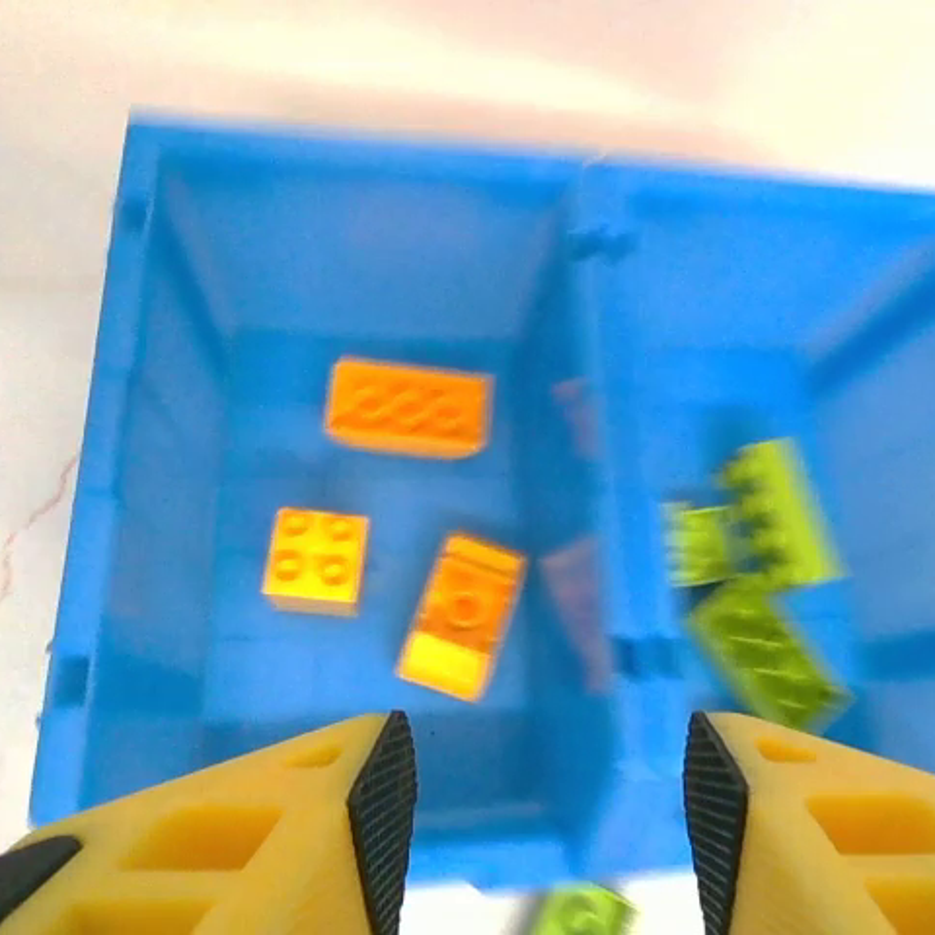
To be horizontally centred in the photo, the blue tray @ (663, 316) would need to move left.
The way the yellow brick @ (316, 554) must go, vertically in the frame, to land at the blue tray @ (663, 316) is up.
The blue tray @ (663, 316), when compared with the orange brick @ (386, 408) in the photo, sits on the right.
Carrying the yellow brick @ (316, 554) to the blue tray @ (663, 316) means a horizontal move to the right in the frame.
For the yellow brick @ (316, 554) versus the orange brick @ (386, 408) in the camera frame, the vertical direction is down.
